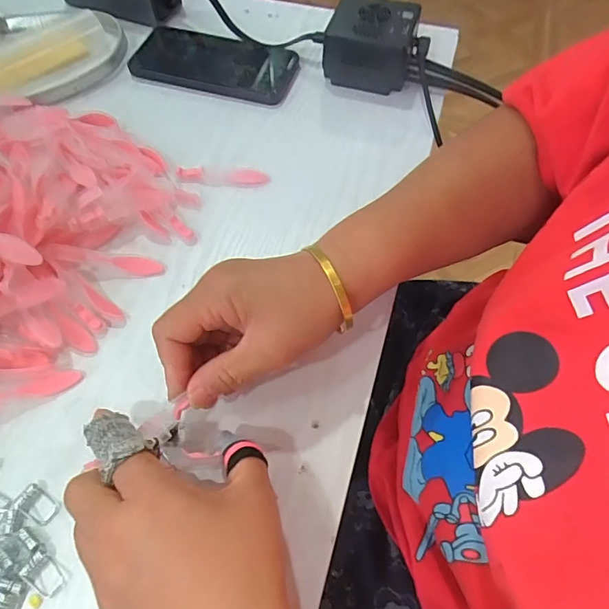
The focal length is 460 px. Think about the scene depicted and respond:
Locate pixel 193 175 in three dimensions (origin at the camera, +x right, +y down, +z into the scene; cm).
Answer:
(-9.2, -10.7, 38.0)

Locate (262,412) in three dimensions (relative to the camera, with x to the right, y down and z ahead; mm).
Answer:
(-26, 68, 287)

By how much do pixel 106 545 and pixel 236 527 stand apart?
5.7 centimetres

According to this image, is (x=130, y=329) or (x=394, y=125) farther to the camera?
(x=394, y=125)

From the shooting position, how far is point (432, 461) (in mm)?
332

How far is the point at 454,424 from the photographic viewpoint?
0.337 meters

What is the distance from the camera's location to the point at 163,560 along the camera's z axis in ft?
0.626

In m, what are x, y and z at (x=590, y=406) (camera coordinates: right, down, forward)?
(0.131, 0.047, 0.210)

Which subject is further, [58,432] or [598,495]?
[58,432]

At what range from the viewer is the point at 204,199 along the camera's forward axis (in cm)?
37.5

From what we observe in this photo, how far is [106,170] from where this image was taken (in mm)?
367

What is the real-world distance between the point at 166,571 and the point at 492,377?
18.8cm

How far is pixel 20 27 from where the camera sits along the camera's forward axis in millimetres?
486

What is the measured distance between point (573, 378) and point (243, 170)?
11.20 inches

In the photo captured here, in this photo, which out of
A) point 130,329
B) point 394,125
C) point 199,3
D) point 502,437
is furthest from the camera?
point 199,3

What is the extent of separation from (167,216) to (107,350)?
11.4 cm

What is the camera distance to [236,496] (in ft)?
0.714

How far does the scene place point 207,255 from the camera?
1.142 feet

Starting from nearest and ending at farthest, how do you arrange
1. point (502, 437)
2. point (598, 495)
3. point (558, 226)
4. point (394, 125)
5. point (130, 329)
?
point (598, 495)
point (502, 437)
point (558, 226)
point (130, 329)
point (394, 125)

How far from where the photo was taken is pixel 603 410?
206 millimetres

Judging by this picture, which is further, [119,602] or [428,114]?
[428,114]

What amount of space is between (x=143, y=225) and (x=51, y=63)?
248mm

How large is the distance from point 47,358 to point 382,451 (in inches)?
10.95
